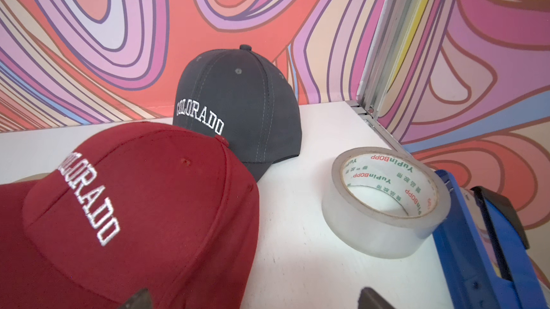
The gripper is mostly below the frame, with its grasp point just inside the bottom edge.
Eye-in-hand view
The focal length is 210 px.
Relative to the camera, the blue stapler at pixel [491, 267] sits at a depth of 15.9 cm.
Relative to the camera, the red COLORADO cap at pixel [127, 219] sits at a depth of 14.1 cm.
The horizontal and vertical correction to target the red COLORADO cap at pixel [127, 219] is 8.7 cm to the left and 0.2 cm up.
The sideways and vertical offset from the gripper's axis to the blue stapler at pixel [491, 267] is 17.3 cm to the right and 3.9 cm down.
